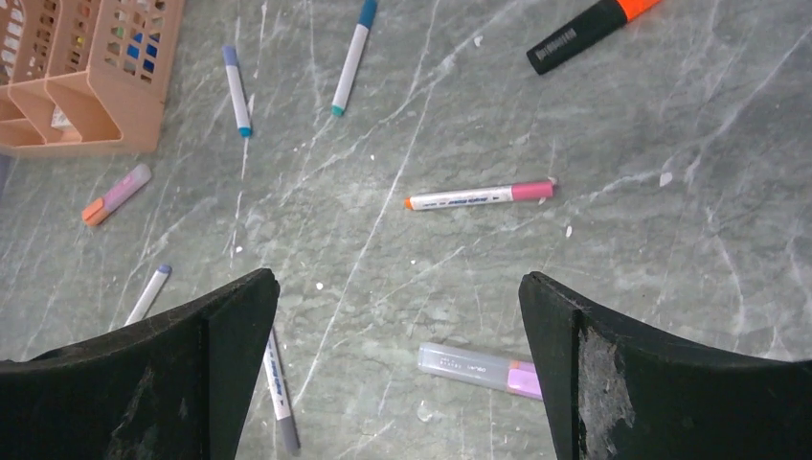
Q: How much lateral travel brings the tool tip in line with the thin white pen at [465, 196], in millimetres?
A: The left/right displacement of the thin white pen at [465, 196] relative to the tool tip is 48 millimetres to the right.
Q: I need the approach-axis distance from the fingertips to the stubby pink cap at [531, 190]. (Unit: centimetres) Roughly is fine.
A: Depth-wise, along the approach, the stubby pink cap at [531, 190] lies in front of the fingers by 15 centimetres.
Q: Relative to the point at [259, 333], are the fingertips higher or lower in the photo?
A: In the photo, the fingertips appear higher than the point at [259, 333].
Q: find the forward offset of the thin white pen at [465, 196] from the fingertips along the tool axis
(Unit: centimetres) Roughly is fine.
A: Looking down the gripper's axis, the fingertips are behind the thin white pen at [465, 196] by 16 centimetres.
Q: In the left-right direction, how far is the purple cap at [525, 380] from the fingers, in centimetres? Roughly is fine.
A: I need to move sideways to line up with the purple cap at [525, 380], and the move is 9 centimetres to the right.
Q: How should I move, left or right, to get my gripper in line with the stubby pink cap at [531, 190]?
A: To line up with the stubby pink cap at [531, 190], the gripper must shift right.
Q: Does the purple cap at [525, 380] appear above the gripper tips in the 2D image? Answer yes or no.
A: No.
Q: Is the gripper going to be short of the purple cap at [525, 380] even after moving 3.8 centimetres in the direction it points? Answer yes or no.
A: no
